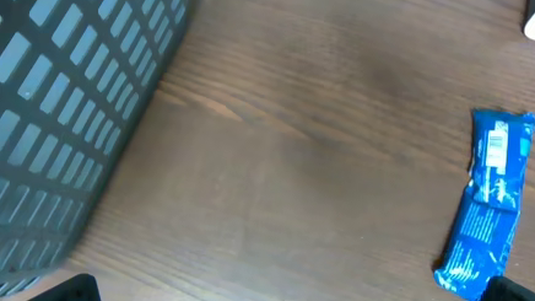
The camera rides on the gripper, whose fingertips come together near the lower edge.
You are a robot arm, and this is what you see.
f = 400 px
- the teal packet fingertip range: 34 cm.
